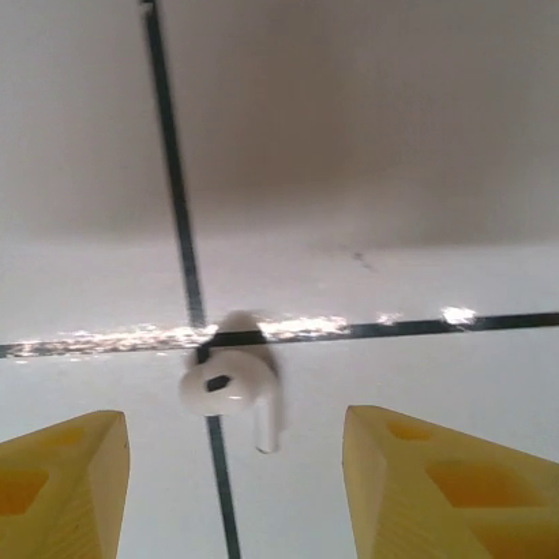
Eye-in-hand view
How far must the fingertips go to be at the earbud at <233, 382>? In centimeters, please. A rough figure will do. Digits only. Answer: 4
